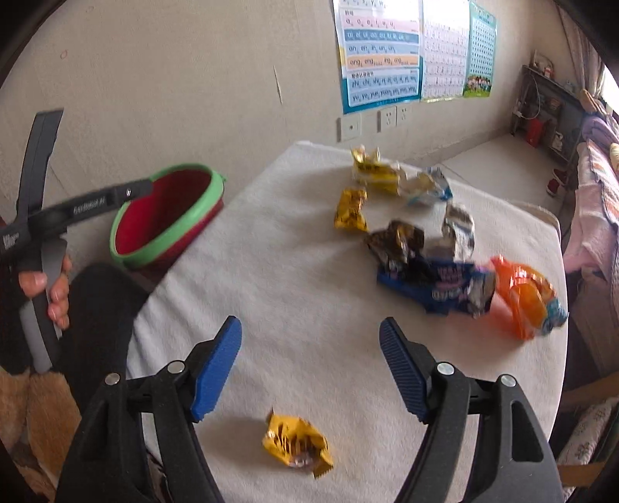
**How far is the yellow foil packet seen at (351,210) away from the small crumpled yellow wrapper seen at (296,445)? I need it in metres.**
0.244

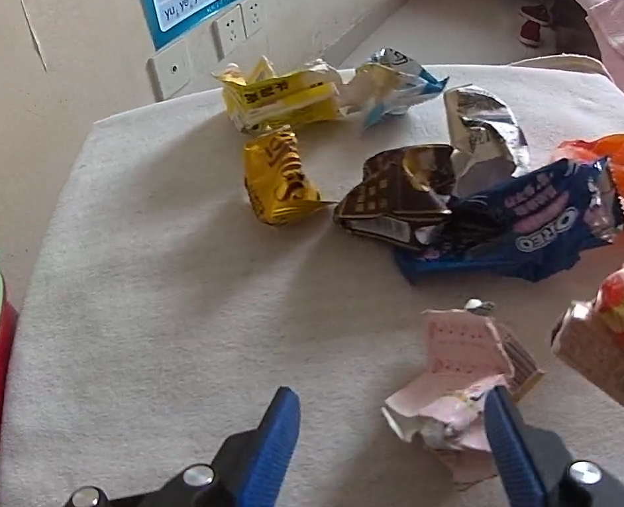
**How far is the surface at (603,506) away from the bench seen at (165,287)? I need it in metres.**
0.220

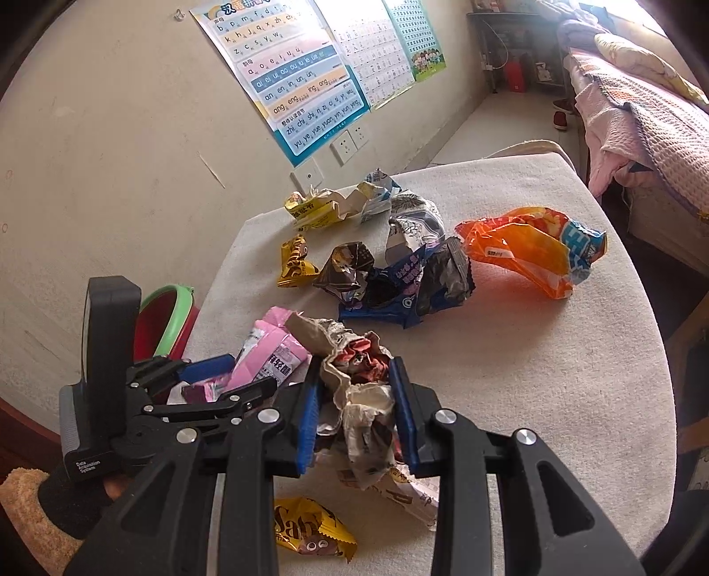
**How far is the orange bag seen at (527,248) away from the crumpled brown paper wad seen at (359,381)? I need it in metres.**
0.147

